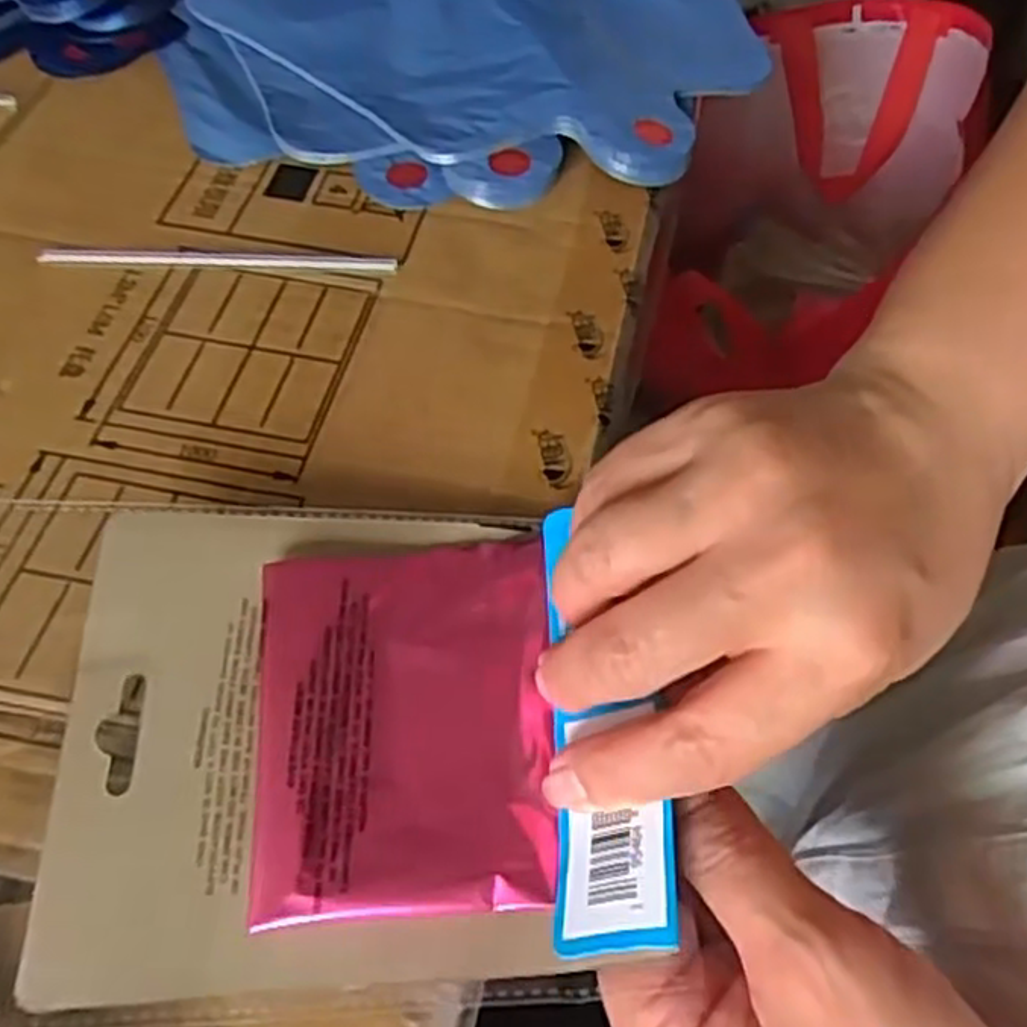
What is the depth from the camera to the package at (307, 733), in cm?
24.9
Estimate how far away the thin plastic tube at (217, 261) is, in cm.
35.0
